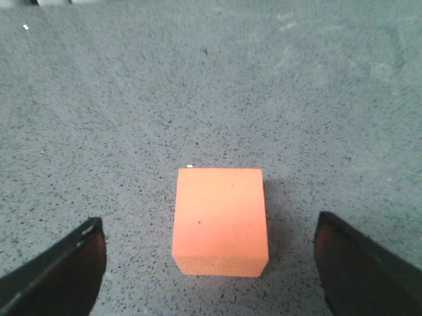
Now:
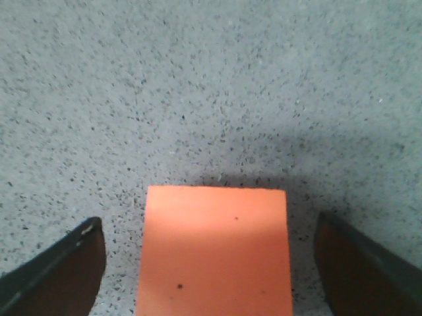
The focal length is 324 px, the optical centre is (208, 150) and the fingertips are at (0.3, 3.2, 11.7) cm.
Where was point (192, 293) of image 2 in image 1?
[206, 226]
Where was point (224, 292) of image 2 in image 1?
[226, 225]
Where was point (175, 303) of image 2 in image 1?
[197, 231]
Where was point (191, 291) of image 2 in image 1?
[206, 225]
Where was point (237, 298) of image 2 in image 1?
[233, 228]
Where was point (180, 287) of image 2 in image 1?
[199, 222]
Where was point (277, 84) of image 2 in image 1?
[261, 121]
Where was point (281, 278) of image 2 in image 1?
[260, 216]
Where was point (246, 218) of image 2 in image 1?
[238, 184]
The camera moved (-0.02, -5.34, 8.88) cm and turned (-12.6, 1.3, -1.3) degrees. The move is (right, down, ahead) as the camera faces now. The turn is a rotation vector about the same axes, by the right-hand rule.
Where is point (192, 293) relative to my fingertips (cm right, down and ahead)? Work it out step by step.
In image 1: (206, 226)
Lens distortion: small
Without the rotation = (206, 226) rotated by (12.6, -1.3, 1.3) degrees = (198, 153)
Disparity in y = 153 − 293 = -140 px
Pixels from centre = 153 − 150 = 3 px
Depth = (focal length × move down − pixels from centre × move ahead) ÷ disparity = (324 × (-5.34) − 3 × 8.88) ÷ (-140) = (-1730.16 − 26.64) ÷ (-140) = -1756.8 ÷ (-140) = 12.5 cm
Right of the camera = (x − centre x) × depth ÷ focal length = (192 − 208) × 12.5 ÷ 324 = -0.6 cm
Down from the camera = (y − centre y) × depth ÷ focal length = (293 − 150) × 12.5 ÷ 324 = 5.5 cm
From the fingertips = (right, down, depth) − fingertips = (-0.6, 5.5, 12.5) − (0.3, 3.2, 11.7) = (-0.9, 2.3, 0.8) cm
Between the fingers? no
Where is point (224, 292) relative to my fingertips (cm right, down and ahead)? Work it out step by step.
In image 1: (226, 225)
Lens distortion: small
Without the rotation = (226, 225) rotated by (12.6, -1.3, 1.3) degrees = (217, 153)
Disparity in y = 153 − 292 = -139 px
Pixels from centre = 153 − 150 = 3 px
Depth = (focal length × move down − pixels from centre × move ahead) ÷ disparity = (324 × (-5.34) − 3 × 8.88) ÷ (-139) = (-1730.16 − 26.64) ÷ (-139) = -1756.8 ÷ (-139) = 12.6 cm
Right of the camera = (x − centre x) × depth ÷ focal length = (224 − 208) × 12.6 ÷ 324 = 0.6 cm
Down from the camera = (y − centre y) × depth ÷ focal length = (292 − 150) × 12.6 ÷ 324 = 5.5 cm
From the fingertips = (right, down, depth) − fingertips = (0.6, 5.5, 12.6) − (0.3, 3.2, 11.7) = (0.3, 2.3, 0.9) cm
Between the fingers? no
